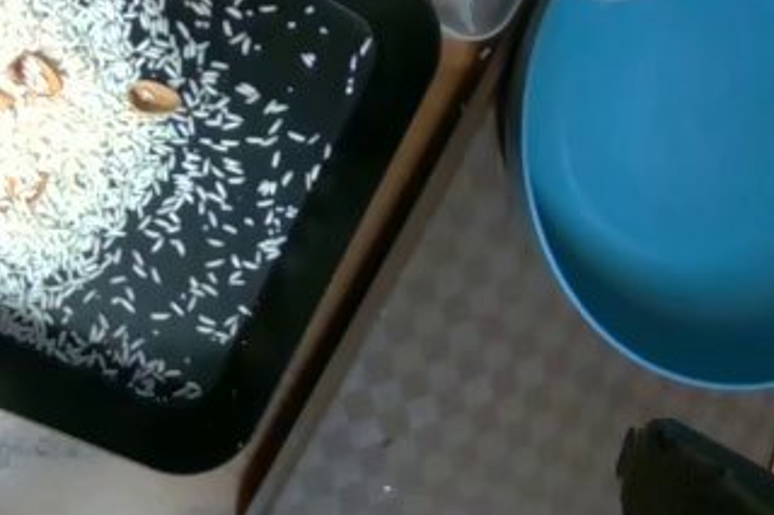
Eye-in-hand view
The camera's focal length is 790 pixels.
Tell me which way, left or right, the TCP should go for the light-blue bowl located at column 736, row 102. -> right
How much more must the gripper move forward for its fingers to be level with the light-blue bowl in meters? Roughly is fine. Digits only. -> 0.25
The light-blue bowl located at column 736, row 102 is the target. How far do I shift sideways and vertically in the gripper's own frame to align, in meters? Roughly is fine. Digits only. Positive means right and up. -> (0.20, -0.04)
